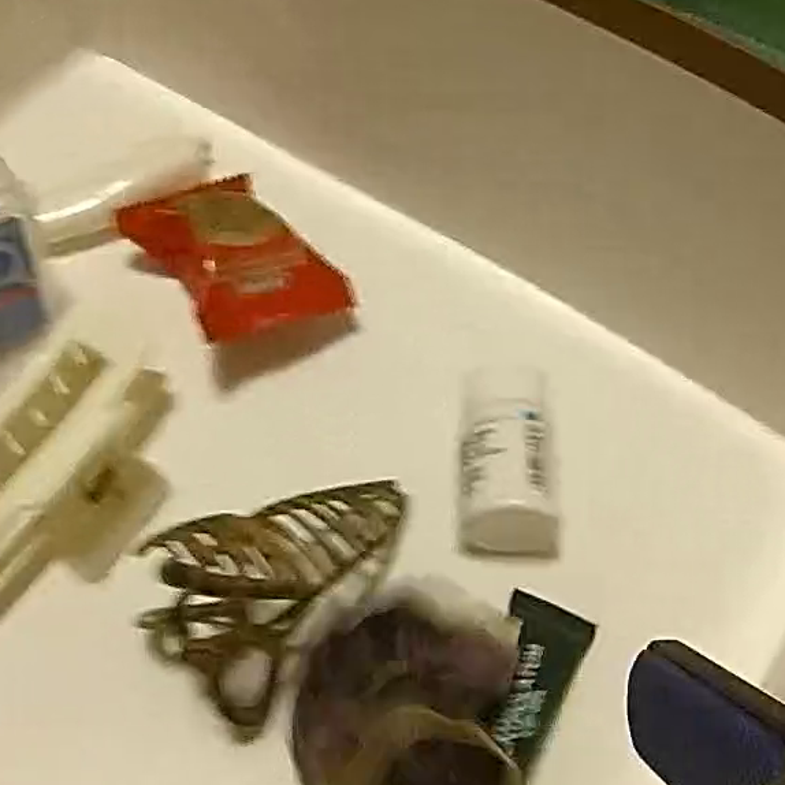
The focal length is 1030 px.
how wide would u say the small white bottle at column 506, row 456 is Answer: 2.6 centimetres
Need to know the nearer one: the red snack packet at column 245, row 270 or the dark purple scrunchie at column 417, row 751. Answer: the dark purple scrunchie
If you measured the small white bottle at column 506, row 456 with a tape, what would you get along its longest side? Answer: 5.1 centimetres
